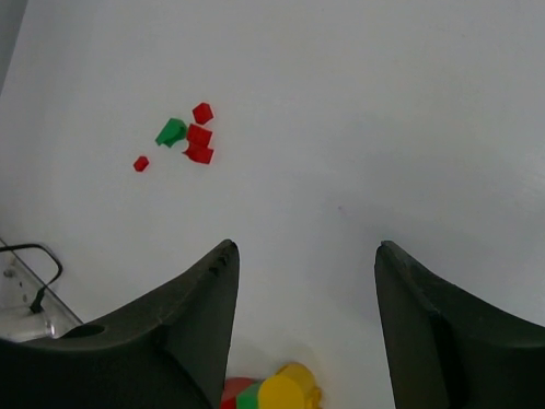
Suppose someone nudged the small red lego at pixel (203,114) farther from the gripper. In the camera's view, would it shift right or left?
left
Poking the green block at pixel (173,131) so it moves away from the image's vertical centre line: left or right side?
right
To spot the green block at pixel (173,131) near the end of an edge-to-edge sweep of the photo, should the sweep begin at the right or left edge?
right
